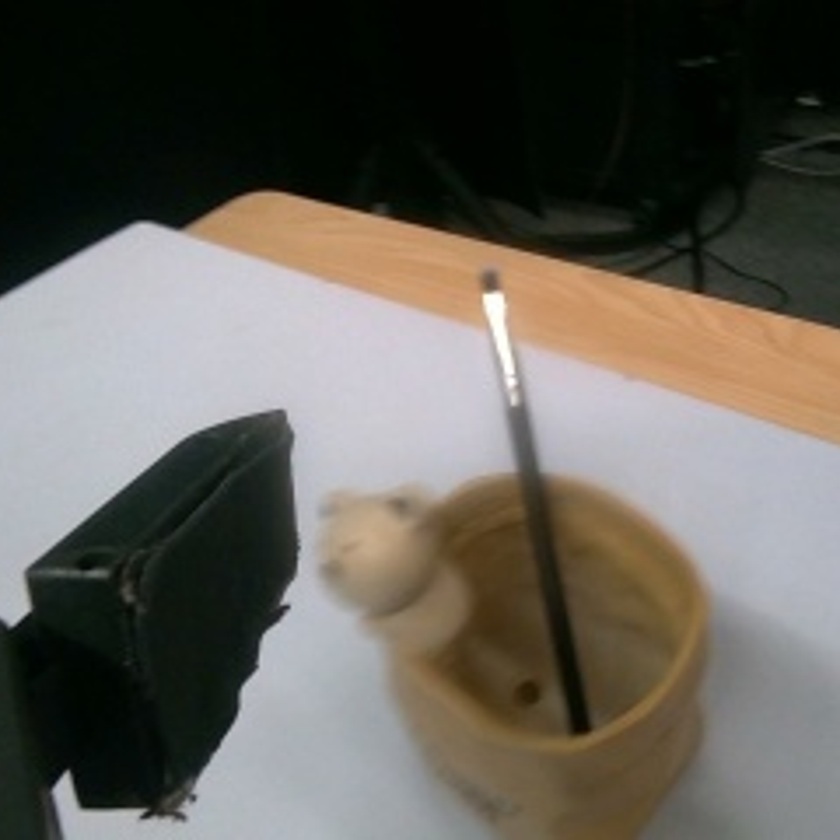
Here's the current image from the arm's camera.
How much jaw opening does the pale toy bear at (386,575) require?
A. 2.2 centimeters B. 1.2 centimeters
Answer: A
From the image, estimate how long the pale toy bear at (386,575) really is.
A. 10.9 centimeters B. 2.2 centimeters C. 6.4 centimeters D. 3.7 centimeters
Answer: D
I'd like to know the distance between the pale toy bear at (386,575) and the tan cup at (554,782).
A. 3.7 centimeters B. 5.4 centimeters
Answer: B
